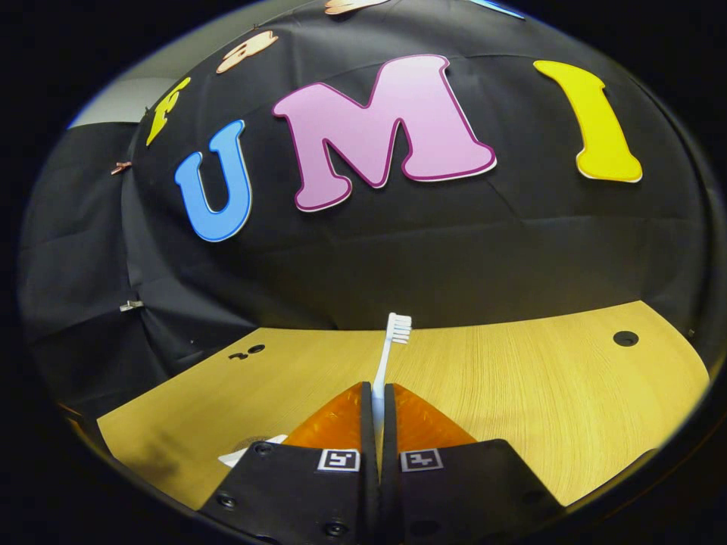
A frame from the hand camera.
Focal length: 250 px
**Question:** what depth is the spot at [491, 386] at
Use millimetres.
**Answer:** about 268 millimetres

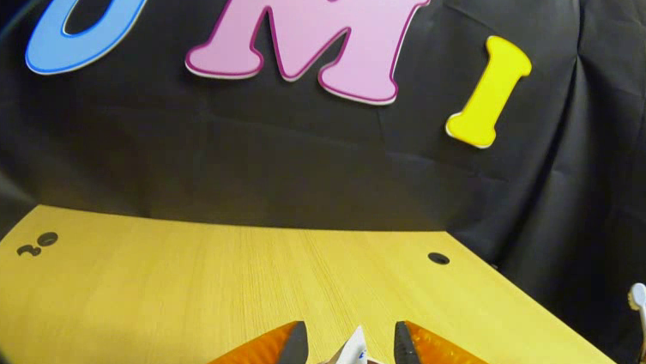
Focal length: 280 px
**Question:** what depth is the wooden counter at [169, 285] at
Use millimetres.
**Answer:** about 332 millimetres

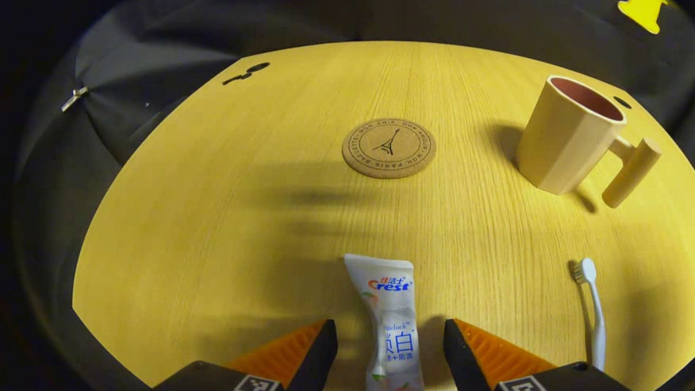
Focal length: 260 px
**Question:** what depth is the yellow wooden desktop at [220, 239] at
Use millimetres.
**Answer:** about 197 millimetres

